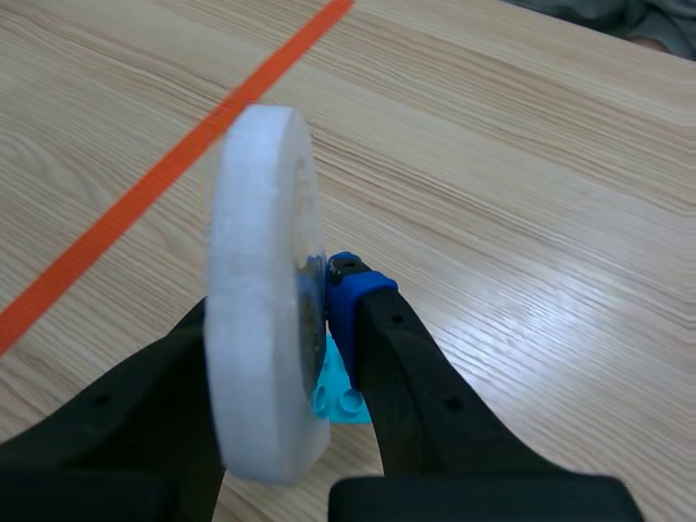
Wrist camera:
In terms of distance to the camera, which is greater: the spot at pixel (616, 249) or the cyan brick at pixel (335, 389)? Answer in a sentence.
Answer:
I'd go with the spot at pixel (616, 249).
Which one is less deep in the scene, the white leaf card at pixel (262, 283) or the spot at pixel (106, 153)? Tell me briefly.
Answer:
The white leaf card at pixel (262, 283).
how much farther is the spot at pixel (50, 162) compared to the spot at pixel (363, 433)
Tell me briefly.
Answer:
74 millimetres farther.
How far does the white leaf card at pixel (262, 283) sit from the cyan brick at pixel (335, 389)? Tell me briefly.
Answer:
Looks like 82 millimetres.
